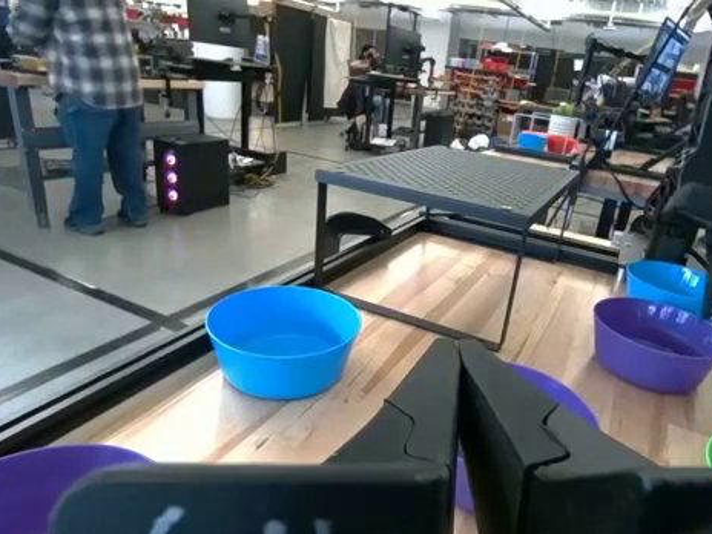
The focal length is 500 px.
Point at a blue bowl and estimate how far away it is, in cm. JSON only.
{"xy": [283, 329], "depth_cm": 43.1}
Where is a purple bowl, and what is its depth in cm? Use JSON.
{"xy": [651, 361], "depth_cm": 41.3}
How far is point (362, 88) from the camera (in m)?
3.975
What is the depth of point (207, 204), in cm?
296.9
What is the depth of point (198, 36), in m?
3.155
